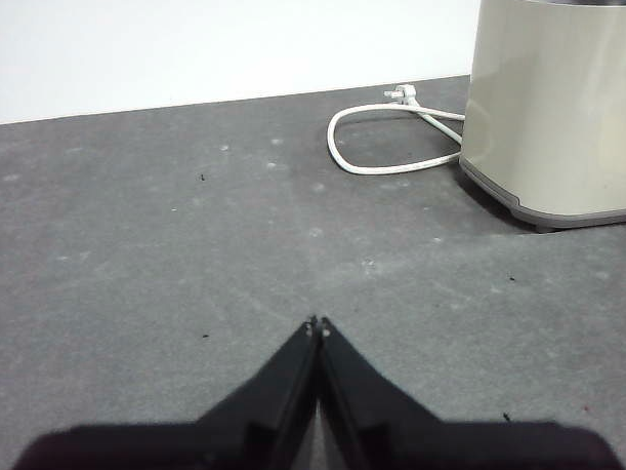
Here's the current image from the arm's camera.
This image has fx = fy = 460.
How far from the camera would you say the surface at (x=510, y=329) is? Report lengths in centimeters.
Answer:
Depth: 29.4 cm.
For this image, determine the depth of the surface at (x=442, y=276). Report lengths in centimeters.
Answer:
34.3 cm or so.
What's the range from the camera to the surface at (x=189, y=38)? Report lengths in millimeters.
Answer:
The camera is 692 mm from the surface at (x=189, y=38).
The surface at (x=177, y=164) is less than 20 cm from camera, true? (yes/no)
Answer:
no
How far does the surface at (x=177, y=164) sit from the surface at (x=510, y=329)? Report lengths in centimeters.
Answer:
That's roughly 39.9 cm.
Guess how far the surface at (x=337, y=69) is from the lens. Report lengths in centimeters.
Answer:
Depth: 76.6 cm.
